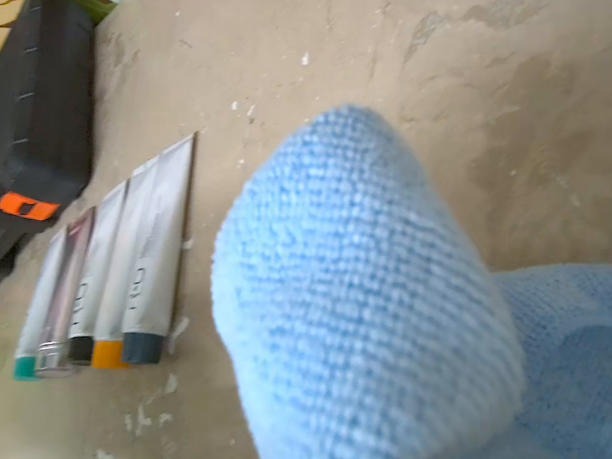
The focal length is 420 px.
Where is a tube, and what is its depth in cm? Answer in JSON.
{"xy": [90, 290], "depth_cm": 37.3}
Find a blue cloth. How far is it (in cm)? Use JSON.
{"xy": [365, 316], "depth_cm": 5.8}
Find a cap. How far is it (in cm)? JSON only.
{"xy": [140, 345], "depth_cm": 30.1}
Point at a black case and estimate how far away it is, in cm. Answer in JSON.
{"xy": [19, 173], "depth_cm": 43.1}
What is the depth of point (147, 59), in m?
0.448
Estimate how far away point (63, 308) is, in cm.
40.9
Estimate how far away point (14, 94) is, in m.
0.476
